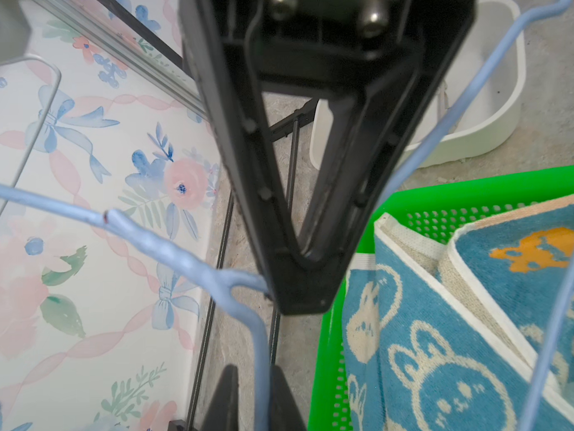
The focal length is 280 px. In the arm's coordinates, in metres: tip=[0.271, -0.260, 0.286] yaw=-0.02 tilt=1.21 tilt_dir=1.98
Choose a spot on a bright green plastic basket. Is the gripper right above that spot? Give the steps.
Bright green plastic basket: at (434, 209)
Going straight down, the gripper lands at: (420, 385)
Gap right in the picture: about 0.027 m
Gap up in the picture: about 0.130 m
Picture right, in the arm's axes = (cos(yaw), sin(yaw)) = (cos(-0.02), sin(-0.02)) = (1.000, -0.020)
Picture up, in the arm's axes = (-sin(yaw), cos(yaw)) = (0.020, 1.000)
Move = gap right * picture right + gap up * picture up = 0.027 * (1.000, -0.020) + 0.130 * (0.020, 1.000) = (0.030, 0.129) m
New position = tip + move = (0.271, -0.260) + (0.030, 0.129) = (0.301, -0.131) m
Length of the move = sqrt(0.030^2 + 0.129^2) = 0.132 m
Lined up (within 0.02 m)? 0.132 >= 0.02, so no
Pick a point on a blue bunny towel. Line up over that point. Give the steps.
Blue bunny towel: at (436, 380)
Going straight down, the gripper lands at: (420, 385)
Gap right in the picture: about 0.009 m
Gap up in the picture: about 0.003 m
Picture right, in the arm's axes = (cos(yaw), sin(yaw)) = (cos(-0.02), sin(-0.02)) = (1.000, -0.020)
Picture up, in the arm's axes = (-sin(yaw), cos(yaw)) = (0.020, 1.000)
Move = gap right * picture right + gap up * picture up = 0.009 * (1.000, -0.020) + 0.003 * (0.020, 1.000) = (0.009, 0.003) m
New position = tip + move = (0.271, -0.260) + (0.009, 0.003) = (0.280, -0.257) m
Length of the move = sqrt(0.009^2 + 0.003^2) = 0.009 m
Already lined up (within 0.02 m)? 0.009 < 0.02, so yes
